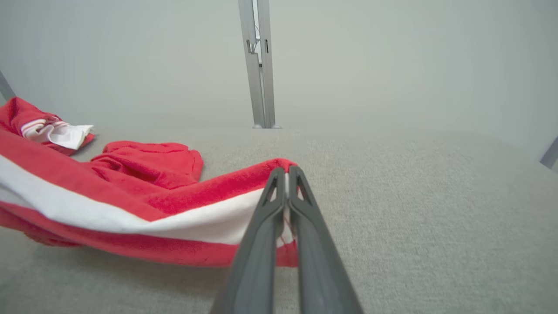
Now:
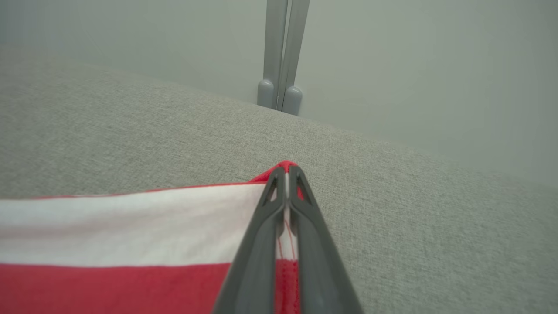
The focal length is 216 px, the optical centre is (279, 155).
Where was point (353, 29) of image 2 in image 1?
[301, 81]
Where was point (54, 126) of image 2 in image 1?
hidden
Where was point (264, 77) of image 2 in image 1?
[255, 123]
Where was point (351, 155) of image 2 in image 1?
[306, 131]
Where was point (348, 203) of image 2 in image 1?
[305, 143]
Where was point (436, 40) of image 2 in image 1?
[349, 76]
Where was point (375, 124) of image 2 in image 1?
[336, 134]
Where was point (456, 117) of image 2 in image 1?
[383, 116]
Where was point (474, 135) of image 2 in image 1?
[401, 124]
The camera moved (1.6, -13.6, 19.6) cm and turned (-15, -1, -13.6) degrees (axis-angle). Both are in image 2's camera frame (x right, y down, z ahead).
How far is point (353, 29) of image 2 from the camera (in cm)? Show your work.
Match in image 1: (301, 81)
Lens distortion: small
Without the rotation = (301, 81) rotated by (15, 1, 13.6) degrees = (334, 19)
Disparity in x = 334 - 353 = -19 px
Pixels from centre = 334 - 279 = 55 px
Depth = (focal length · move right - pixels from centre · move ahead) / disparity = (216 · 1.6 - 55 · 19.6) / (-19) = (345.6 - 1078) / (-19) = -732.4 / (-19) = 38.5 cm
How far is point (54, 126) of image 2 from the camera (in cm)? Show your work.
Match in image 1: hidden, so can't triangulate
Depth ≈ 16.5 cm
